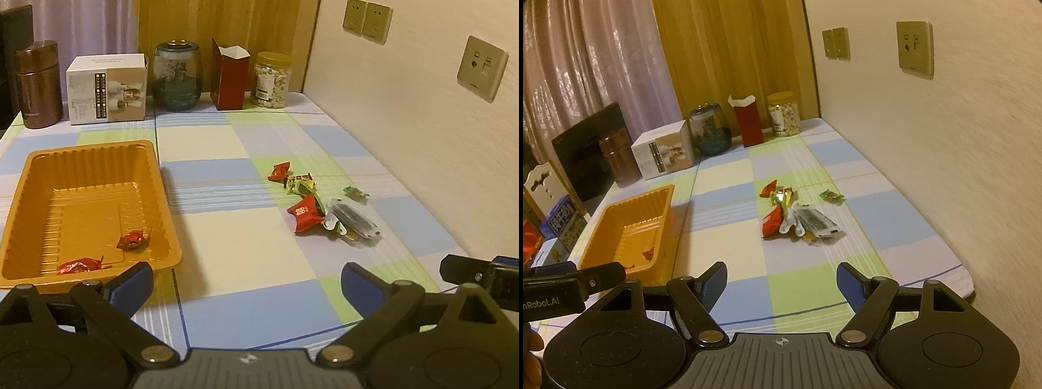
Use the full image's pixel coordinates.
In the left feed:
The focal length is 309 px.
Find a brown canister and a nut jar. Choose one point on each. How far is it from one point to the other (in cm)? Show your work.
Brown canister: pixel (38, 85), depth ≈ 55.6 cm
Nut jar: pixel (272, 80), depth ≈ 77.0 cm
Offset across the image ≈ 54.2 cm
Depth offset = 77.0 - 55.6 = 21.4 cm
Distance = √(offset across the image² + depth offset²) = √(54.2² + 21.4²) = 58.3 cm
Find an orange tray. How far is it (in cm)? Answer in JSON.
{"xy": [29, 177], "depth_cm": 37.4}
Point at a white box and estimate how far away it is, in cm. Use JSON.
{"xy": [106, 89], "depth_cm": 61.0}
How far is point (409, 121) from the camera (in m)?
0.56
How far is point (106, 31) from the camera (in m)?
1.31
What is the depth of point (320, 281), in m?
0.38
